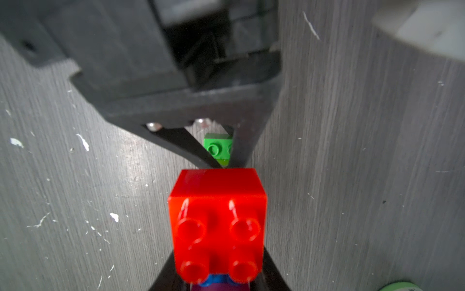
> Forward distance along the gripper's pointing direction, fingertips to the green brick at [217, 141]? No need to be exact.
Approximately 2 inches.
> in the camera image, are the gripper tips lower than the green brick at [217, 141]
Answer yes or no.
Yes.
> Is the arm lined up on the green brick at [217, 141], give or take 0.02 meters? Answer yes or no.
No.
